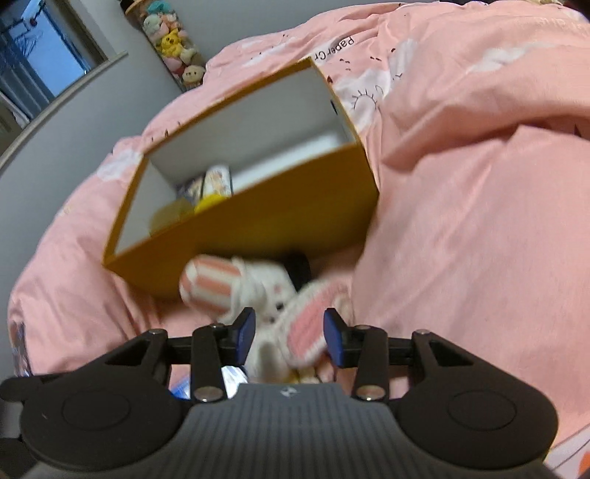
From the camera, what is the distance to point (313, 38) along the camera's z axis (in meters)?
0.552

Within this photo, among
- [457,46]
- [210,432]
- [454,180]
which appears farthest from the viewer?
[457,46]

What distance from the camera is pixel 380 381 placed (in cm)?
6.0

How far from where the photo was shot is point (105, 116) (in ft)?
3.740

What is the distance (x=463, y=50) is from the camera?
0.182m

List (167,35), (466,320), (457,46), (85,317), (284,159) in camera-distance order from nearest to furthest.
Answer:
1. (466,320)
2. (457,46)
3. (85,317)
4. (284,159)
5. (167,35)

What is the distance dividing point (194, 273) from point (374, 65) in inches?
17.94

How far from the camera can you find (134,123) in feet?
4.399

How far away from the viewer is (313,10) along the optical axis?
50.81 inches

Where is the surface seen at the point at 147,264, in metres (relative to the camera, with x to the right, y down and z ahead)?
(-0.152, 0.019, 0.262)

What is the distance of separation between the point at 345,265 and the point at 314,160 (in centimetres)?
11.1

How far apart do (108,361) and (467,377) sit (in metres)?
0.097

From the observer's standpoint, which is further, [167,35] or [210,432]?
[167,35]

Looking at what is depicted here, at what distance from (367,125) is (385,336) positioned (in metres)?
0.319

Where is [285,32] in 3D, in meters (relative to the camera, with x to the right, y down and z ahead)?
(-0.022, -0.812, 0.810)

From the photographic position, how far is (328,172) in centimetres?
18.9

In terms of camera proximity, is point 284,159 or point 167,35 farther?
point 167,35

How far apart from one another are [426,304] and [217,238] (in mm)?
178

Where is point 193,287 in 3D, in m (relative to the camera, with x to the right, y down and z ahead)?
(-0.080, 0.034, 0.216)

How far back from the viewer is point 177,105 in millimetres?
660

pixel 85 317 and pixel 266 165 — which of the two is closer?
pixel 85 317

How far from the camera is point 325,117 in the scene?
36.0cm

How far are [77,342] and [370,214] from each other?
32.3 centimetres
